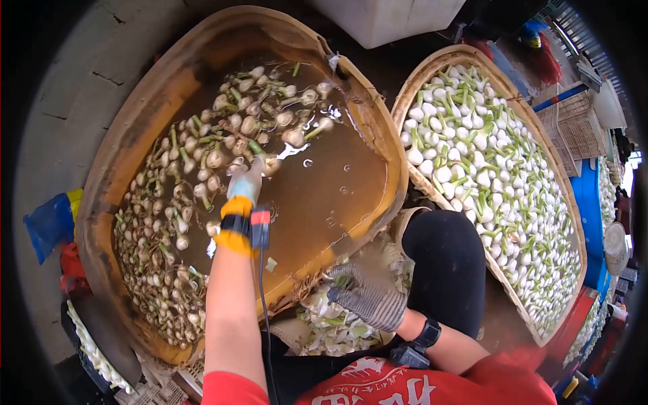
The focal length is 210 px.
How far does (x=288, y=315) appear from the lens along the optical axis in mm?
574

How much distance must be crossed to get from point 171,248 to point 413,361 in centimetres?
70.7

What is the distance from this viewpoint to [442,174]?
0.51 metres

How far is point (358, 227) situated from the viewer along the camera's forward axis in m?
0.49

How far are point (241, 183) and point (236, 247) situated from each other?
13.3 cm

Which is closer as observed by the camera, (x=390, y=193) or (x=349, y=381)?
(x=349, y=381)

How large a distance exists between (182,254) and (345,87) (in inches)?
26.38

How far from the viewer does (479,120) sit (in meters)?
0.49

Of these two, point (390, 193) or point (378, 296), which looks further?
point (390, 193)

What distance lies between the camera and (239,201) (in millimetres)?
349

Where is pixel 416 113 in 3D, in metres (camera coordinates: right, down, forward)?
(0.246, -0.288, 0.503)

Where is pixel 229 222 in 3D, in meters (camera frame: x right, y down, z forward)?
(-0.170, 0.013, 0.326)

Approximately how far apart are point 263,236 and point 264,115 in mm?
351

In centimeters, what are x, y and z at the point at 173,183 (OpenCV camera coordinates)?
(-48.4, -9.7, 50.5)

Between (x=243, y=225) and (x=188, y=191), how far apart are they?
0.34 meters

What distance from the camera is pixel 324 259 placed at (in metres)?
0.48

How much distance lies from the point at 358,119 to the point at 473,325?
1.696ft

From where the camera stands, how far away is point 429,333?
0.25m

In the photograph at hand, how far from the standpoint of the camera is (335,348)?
2.146ft

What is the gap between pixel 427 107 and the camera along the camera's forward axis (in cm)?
49.8
